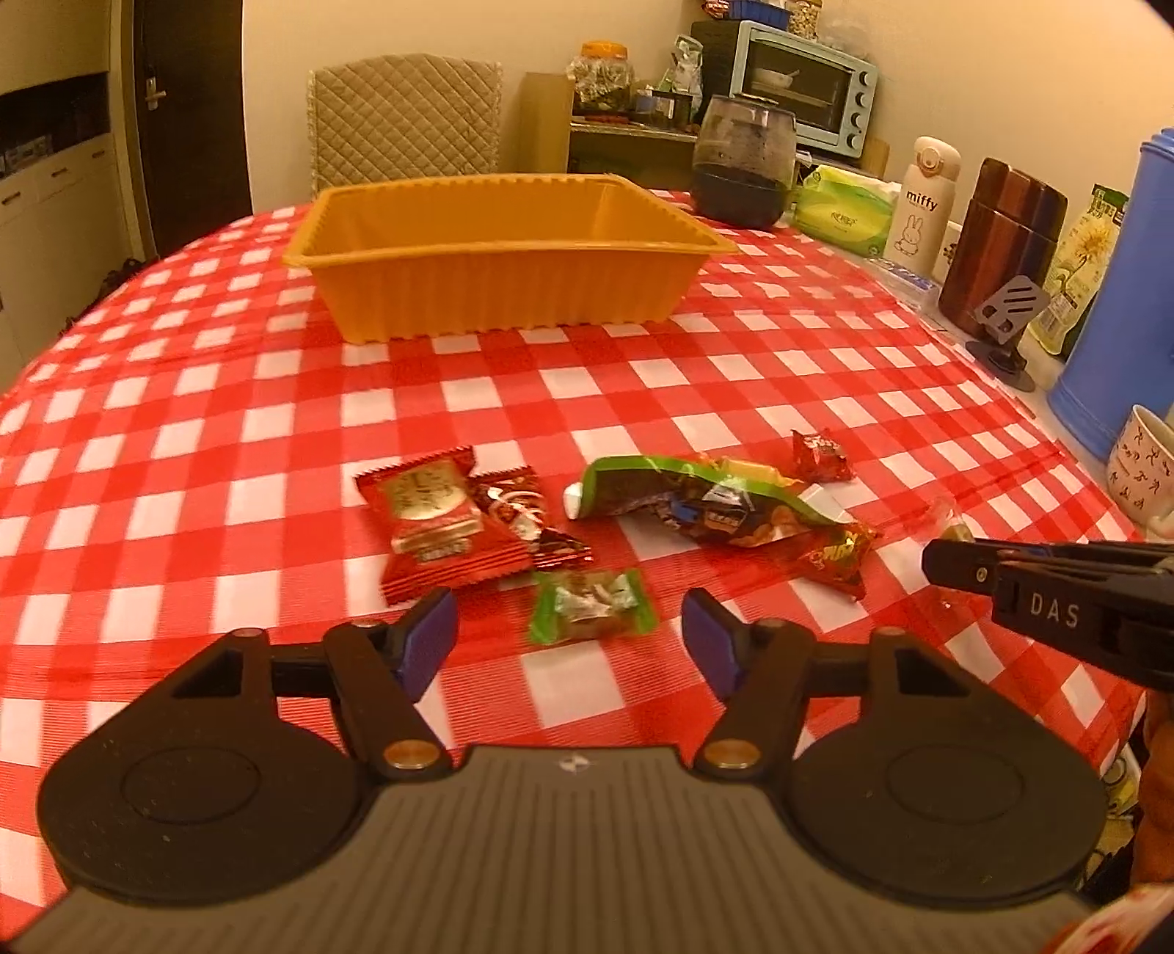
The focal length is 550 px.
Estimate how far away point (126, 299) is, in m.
0.372
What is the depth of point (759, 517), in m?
0.209
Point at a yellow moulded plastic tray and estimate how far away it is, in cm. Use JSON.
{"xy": [462, 253], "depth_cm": 27.2}
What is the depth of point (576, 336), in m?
0.342
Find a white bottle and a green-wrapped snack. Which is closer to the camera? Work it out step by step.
White bottle: at (923, 210), depth ≈ 48.6 cm
Green-wrapped snack: at (596, 604), depth ≈ 17.9 cm
Comparison: 17.9 < 48.6
Closer: green-wrapped snack
